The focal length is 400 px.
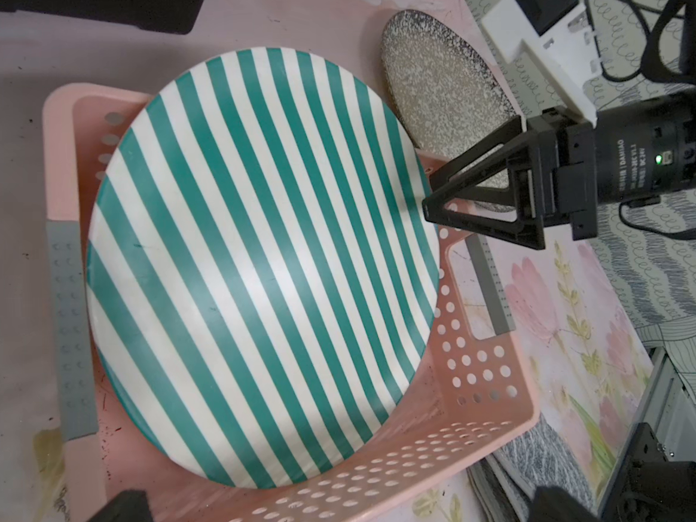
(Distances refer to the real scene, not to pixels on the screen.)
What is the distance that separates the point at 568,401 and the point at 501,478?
210mm

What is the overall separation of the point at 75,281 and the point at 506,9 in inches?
10.23

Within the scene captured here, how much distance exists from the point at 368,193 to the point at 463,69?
0.397m

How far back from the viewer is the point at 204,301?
0.218 m

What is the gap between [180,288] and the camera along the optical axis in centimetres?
21.0

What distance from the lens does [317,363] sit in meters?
0.268

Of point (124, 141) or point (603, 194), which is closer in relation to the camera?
point (124, 141)

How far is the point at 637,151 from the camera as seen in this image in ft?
0.805

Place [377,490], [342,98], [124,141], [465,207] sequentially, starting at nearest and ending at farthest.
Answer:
1. [124,141]
2. [377,490]
3. [342,98]
4. [465,207]

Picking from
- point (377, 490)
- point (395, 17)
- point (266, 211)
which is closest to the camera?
point (377, 490)

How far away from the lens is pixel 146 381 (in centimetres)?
19.8

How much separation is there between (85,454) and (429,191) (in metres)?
0.274

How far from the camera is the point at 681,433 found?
0.619 metres

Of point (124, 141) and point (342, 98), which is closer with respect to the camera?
point (124, 141)

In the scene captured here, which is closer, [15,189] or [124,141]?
[124,141]

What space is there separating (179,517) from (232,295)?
11.7cm

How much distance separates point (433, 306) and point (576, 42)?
19.2 cm

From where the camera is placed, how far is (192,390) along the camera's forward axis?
0.214 m

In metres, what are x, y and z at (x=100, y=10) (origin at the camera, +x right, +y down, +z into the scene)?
(-0.171, -0.161, 0.284)

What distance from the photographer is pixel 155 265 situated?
0.202 m

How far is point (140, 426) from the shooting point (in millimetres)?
194

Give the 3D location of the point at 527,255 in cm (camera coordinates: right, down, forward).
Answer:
(24.0, -0.5, 54.7)

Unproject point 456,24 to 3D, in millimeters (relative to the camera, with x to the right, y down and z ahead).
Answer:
(171, -350, 666)
